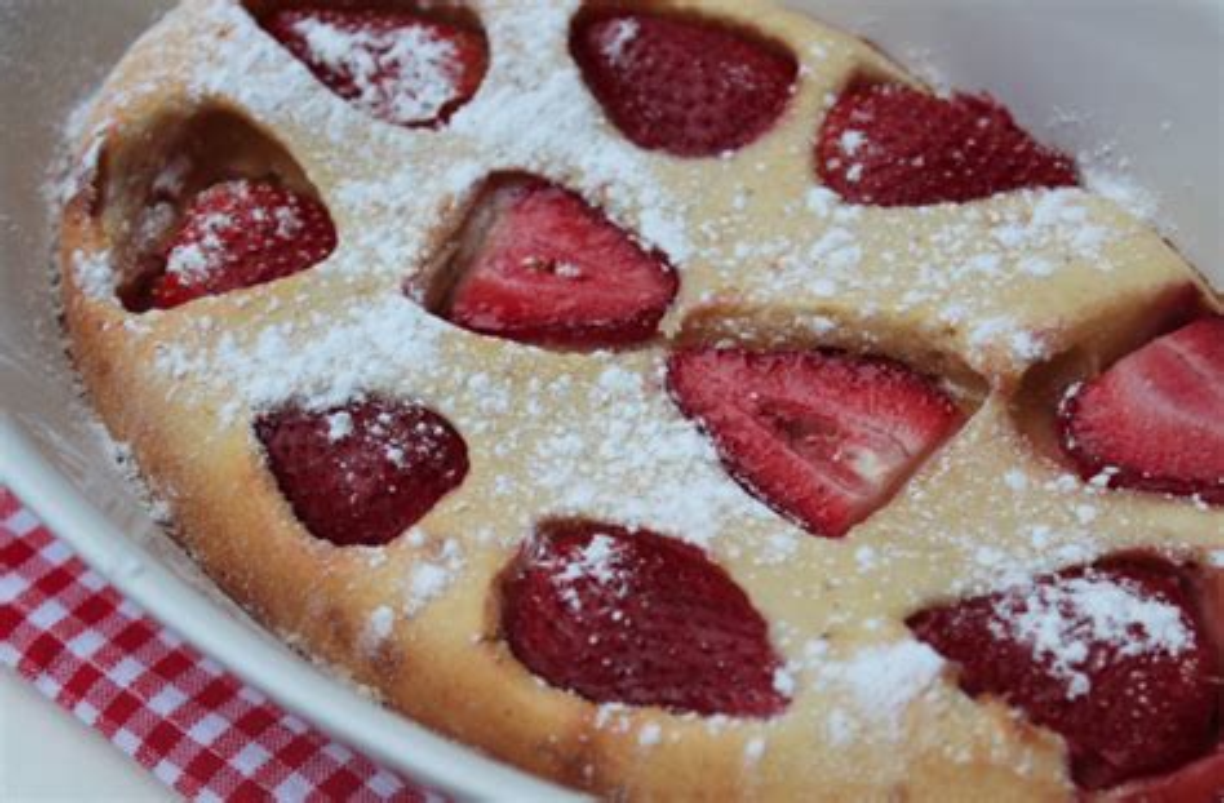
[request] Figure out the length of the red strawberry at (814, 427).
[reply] Around 3.2 cm.
